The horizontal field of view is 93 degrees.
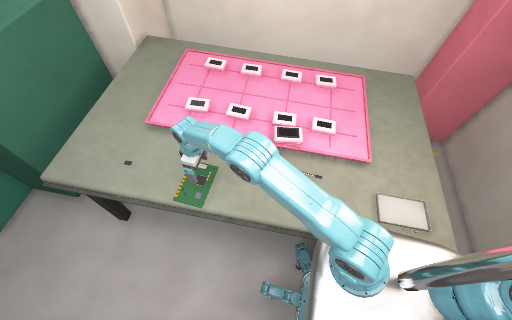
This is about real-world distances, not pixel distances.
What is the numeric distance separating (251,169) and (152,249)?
1.450 meters

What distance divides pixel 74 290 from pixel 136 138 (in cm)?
106.3

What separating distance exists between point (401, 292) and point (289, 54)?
1.898 m

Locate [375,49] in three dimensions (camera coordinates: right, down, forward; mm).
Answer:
(939, -868, 1899)

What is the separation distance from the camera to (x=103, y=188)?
1100mm

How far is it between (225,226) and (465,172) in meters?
1.915

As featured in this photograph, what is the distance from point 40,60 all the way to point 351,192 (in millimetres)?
1795

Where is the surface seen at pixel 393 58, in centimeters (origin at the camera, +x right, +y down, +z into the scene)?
(109.9, -81.1, 193.2)

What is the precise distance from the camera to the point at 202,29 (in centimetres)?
202.4

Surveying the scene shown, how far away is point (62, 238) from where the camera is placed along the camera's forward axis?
1640 mm

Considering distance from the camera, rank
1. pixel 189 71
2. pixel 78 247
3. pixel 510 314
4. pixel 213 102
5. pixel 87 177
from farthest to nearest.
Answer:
1. pixel 78 247
2. pixel 189 71
3. pixel 213 102
4. pixel 87 177
5. pixel 510 314

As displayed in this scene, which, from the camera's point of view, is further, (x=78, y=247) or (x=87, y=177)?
(x=78, y=247)

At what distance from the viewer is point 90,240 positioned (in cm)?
164.1

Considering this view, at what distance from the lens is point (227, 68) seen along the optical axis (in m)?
1.525

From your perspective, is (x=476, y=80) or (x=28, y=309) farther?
(x=476, y=80)

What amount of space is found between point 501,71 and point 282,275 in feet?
6.473

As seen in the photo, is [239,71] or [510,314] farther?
[239,71]

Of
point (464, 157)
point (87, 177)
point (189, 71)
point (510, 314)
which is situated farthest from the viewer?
point (464, 157)

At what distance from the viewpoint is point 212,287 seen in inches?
59.98

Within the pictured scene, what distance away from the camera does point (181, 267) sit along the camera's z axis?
157.7 centimetres

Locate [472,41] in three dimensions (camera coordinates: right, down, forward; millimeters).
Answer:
(1329, -727, 1483)

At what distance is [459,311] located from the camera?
0.594m

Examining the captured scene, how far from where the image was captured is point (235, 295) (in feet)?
4.940
